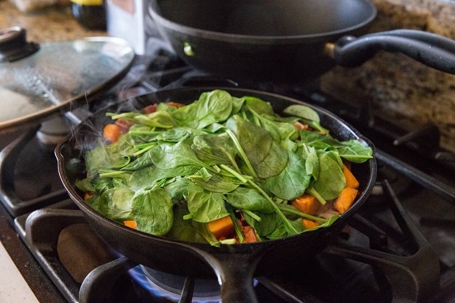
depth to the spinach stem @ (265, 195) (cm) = 51.6
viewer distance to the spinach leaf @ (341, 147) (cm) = 57.6
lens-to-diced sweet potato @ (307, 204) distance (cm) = 53.0
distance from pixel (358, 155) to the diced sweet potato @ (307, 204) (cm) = 6.6
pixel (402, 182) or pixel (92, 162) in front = pixel (92, 162)
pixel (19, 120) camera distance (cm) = 64.4
